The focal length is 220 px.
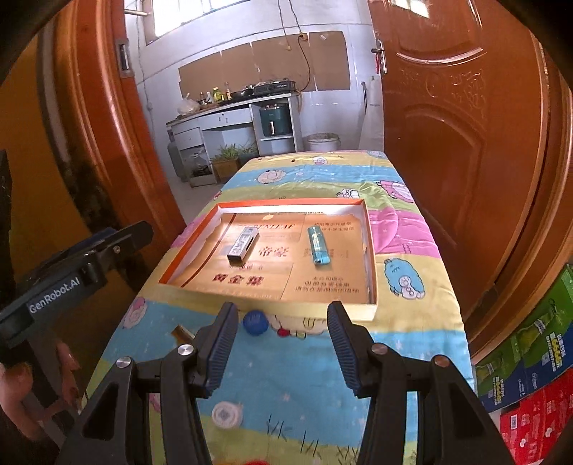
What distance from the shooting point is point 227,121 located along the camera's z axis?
62.81 inches

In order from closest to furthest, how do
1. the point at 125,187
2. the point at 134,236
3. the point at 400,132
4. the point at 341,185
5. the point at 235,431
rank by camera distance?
the point at 134,236 < the point at 235,431 < the point at 125,187 < the point at 341,185 < the point at 400,132

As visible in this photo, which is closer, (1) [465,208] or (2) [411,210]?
(2) [411,210]

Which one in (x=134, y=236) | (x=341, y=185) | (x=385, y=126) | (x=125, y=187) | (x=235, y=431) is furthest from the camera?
(x=385, y=126)

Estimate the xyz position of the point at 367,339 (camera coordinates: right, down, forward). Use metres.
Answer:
(0.035, 0.038, 0.082)

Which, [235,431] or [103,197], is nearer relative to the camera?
[235,431]

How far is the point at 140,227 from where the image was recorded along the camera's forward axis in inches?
5.32

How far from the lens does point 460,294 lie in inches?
22.36

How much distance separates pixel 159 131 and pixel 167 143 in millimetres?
211

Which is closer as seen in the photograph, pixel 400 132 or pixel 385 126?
pixel 400 132

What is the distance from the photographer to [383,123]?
123.8 cm

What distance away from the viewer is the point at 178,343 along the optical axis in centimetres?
24.6

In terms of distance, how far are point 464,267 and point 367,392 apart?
2.407 feet

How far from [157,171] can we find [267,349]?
1.288 ft

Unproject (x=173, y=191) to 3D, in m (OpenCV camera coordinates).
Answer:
(-1.241, -0.653, 2.186)

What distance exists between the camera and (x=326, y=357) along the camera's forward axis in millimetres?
213

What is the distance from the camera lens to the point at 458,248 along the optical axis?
56.9 centimetres

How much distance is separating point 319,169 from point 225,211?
0.30 m

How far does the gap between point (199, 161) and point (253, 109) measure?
81.8cm

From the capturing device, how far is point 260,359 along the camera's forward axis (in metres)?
0.22

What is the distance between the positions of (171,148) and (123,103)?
221.6cm

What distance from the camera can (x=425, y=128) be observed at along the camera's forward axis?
23.30 inches

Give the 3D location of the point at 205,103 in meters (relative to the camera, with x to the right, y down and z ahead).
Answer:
(-0.790, -1.476, 1.743)
